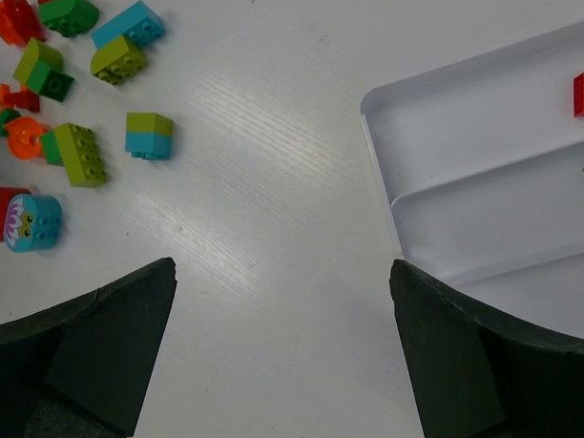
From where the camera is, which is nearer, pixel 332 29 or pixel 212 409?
pixel 332 29

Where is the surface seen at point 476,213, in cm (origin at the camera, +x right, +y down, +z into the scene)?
(15.8, -0.5, 31.9)

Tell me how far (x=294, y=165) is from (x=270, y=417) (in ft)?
0.814

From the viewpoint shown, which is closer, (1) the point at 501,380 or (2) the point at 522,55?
(1) the point at 501,380

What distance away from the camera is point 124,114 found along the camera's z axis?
0.399 meters

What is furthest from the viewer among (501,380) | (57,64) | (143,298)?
(57,64)

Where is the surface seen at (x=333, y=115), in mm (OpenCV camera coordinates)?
(39, -96, 349)

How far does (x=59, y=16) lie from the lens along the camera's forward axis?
1.248 ft

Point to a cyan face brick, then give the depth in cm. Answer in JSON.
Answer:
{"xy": [31, 222], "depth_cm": 39.1}

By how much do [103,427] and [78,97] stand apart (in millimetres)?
414

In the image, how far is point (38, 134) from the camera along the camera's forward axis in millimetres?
405

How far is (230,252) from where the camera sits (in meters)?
0.374

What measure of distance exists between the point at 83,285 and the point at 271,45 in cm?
32.6

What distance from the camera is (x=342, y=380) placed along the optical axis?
0.350 metres

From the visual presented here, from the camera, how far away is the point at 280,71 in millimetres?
360

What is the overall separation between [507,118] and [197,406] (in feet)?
1.318

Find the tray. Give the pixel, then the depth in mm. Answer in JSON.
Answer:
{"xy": [479, 116], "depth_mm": 318}

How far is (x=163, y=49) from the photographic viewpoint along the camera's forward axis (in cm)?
38.8

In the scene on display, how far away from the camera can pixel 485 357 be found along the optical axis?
7.4 cm
